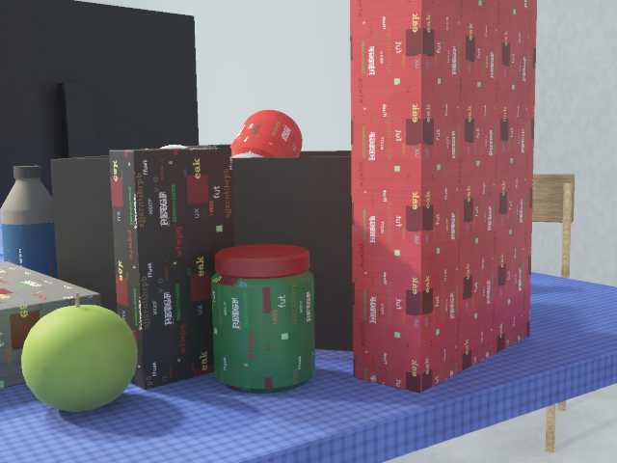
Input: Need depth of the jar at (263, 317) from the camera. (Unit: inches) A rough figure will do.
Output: Roughly 21 in
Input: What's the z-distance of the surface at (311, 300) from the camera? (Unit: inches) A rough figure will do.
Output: Roughly 22 in
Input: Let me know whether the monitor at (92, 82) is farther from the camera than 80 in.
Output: No
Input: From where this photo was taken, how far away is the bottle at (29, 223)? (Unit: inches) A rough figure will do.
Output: Roughly 33 in
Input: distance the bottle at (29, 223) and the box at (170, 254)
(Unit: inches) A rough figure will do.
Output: Roughly 14 in
